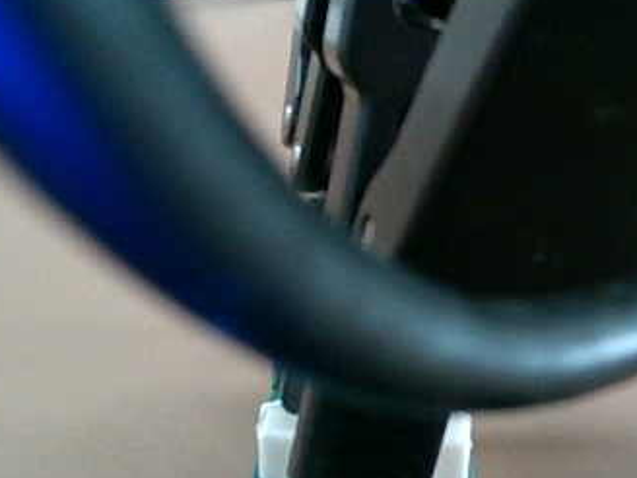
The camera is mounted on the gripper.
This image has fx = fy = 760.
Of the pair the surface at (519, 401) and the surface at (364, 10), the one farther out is the surface at (364, 10).
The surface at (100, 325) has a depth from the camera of 23.6 cm.
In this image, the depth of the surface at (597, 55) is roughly 6.8 cm.
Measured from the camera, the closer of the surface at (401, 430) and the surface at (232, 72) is the surface at (401, 430).
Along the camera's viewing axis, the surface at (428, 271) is 8.4 cm out.
